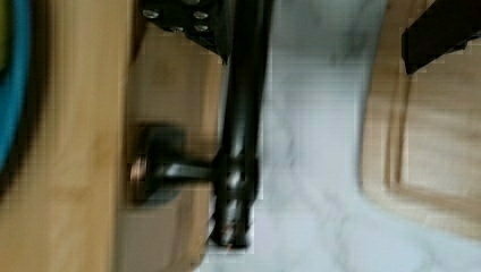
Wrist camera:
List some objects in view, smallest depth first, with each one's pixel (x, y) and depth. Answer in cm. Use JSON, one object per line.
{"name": "blue round plate", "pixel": [14, 78], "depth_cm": 14.4}
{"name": "wooden cutting board", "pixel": [65, 207], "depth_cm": 16.9}
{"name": "black cylindrical handle", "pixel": [236, 163], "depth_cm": 18.4}
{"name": "wooden cutting board", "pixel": [421, 153], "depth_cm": 22.7}

